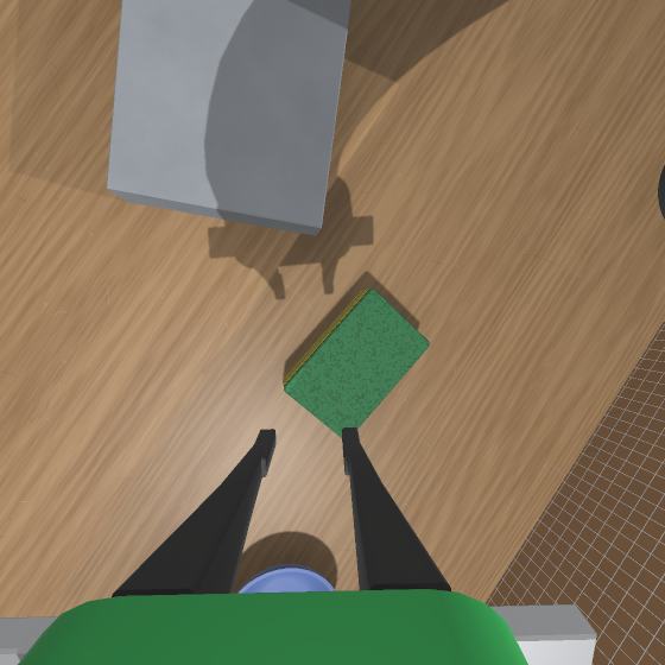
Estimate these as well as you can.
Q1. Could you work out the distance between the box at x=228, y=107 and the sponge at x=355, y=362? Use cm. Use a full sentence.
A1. The 3D distance between the box at x=228, y=107 and the sponge at x=355, y=362 comes to 19.1cm.

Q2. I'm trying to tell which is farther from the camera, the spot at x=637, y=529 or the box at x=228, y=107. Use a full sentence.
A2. Of the spot at x=637, y=529 and the box at x=228, y=107, the more remote from the camera is the spot at x=637, y=529.

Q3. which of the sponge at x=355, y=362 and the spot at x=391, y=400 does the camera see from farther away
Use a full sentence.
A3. Seen from the camera, of the sponge at x=355, y=362 and the spot at x=391, y=400 the further one is the spot at x=391, y=400.

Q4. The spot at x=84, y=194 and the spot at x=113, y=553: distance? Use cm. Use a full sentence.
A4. The spot at x=84, y=194 and the spot at x=113, y=553 sit about 26.9cm from each other.

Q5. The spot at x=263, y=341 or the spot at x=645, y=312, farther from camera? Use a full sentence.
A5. Checking the spot at x=263, y=341 against the spot at x=645, y=312, the farther from the camera turns out to be the spot at x=645, y=312.

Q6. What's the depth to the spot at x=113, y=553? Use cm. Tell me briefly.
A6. The camera depth at the spot at x=113, y=553 is 24.8cm.

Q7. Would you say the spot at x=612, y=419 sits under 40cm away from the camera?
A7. no

